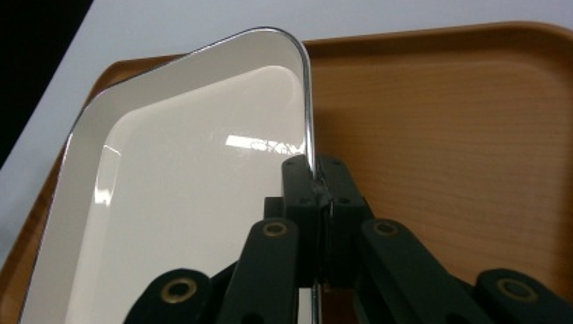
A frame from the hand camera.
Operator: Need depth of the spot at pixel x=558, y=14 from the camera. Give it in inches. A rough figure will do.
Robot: About 5 inches.
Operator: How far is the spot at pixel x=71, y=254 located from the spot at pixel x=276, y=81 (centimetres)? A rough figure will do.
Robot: About 17 centimetres.
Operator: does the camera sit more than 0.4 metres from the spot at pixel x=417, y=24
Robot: No.
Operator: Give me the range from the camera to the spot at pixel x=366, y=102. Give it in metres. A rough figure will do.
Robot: About 0.15 metres.
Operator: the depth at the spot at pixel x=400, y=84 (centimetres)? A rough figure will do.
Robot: About 14 centimetres.
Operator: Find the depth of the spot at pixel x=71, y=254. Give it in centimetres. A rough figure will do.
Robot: About 19 centimetres.
